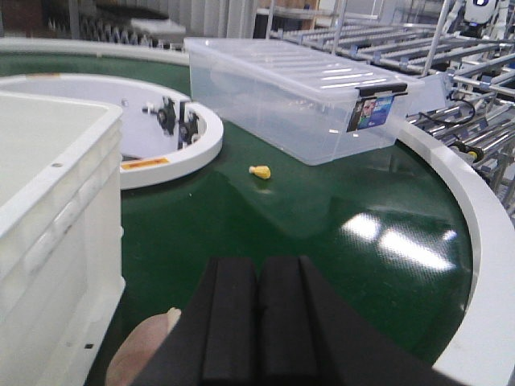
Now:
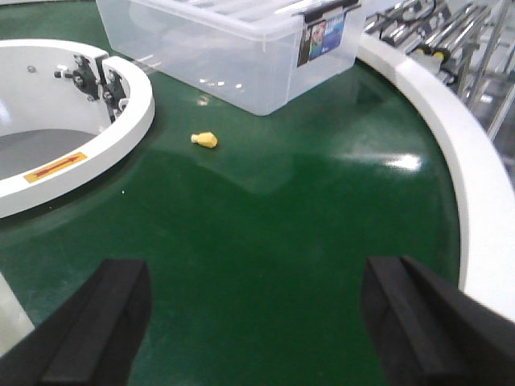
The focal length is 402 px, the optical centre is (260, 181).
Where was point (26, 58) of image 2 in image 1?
[124, 93]
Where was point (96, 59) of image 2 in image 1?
[181, 102]
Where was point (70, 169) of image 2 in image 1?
[154, 167]
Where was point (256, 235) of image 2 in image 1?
[294, 245]
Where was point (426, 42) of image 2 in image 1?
[462, 141]
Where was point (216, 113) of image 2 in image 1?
[271, 157]
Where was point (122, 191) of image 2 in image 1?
[190, 194]
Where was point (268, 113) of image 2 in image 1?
[315, 165]
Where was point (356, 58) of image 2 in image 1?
[397, 139]
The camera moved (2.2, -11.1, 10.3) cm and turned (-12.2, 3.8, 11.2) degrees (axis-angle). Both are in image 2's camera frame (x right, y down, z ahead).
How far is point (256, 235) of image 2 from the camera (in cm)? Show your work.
Match in image 1: (294, 245)
Lens distortion: small
With the camera's turn undone = (294, 245) rotated by (12.2, -3.8, -11.2) degrees = (270, 154)
Disparity in y = 154 - 235 = -81 px
Pixels from centre = 154 - 181 = -27 px
Depth = (focal length * move down - pixels from centre * move ahead) / disparity = (402 * (-11.1) - (-27) * 10.3) / (-81) = (-4462.2 - (-278.1)) / (-81) = -4184.1 / (-81) = 51.7 cm
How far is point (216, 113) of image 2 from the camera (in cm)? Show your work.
Match in image 1: (271, 157)
Lens distortion: small
With the camera's turn undone = (271, 157) rotated by (12.2, -3.8, -11.2) degrees = (231, 70)
Disparity in y = 70 - 113 = -43 px
Pixels from centre = 70 - 181 = -111 px
Depth = (focal length * move down - pixels from centre * move ahead) / disparity = (402 * (-11.1) - (-111) * 10.3) / (-43) = (-4462.2 - (-1143.3)) / (-43) = -3318.9 / (-43) = 77.2 cm
